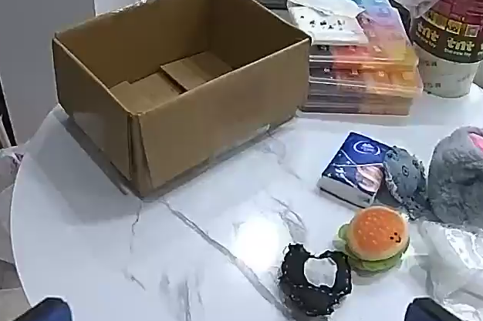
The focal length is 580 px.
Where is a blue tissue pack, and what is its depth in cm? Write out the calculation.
Position in the image: (351, 178)
Endpoints: (333, 157), (384, 181)
Size in the image = √((384 - 333)² + (181 - 157)²) = 56 px
True size ≈ 5.2 cm
Distance = focal length · true size / size in the image = 580 · 5.2 / 56 = 53.9 cm
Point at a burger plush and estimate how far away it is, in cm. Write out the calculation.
Position in the image: (376, 237)
Endpoints: (362, 209), (390, 267)
Size in the image = √((390 - 362)² + (267 - 209)²) = 64 px
True size ≈ 5.4 cm
Distance = focal length · true size / size in the image = 580 · 5.4 / 64 = 48.9 cm
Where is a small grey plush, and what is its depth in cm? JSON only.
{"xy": [471, 181], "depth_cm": 48.1}
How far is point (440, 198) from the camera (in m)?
0.494
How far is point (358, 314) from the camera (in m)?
0.440
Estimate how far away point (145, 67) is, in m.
0.626
